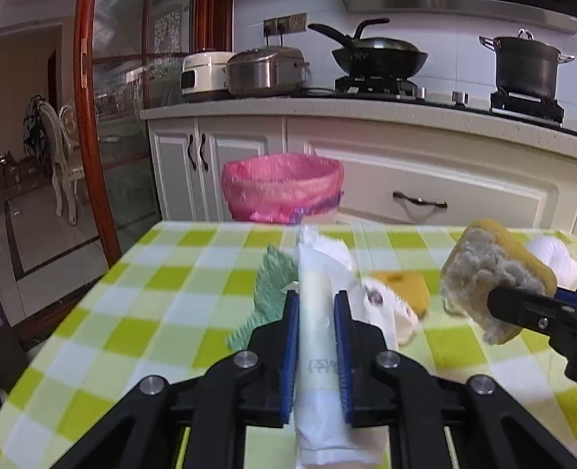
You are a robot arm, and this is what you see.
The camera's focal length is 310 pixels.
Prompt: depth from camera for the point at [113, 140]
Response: 48.6 inches

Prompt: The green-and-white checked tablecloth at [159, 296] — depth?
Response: 14.1 inches

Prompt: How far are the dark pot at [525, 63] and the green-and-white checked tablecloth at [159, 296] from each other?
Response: 35.9 inches

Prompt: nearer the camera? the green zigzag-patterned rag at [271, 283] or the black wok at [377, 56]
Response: The green zigzag-patterned rag

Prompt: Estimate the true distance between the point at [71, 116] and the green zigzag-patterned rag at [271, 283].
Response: 141.1 inches

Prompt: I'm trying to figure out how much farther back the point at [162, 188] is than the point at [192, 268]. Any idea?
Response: 34.6 inches

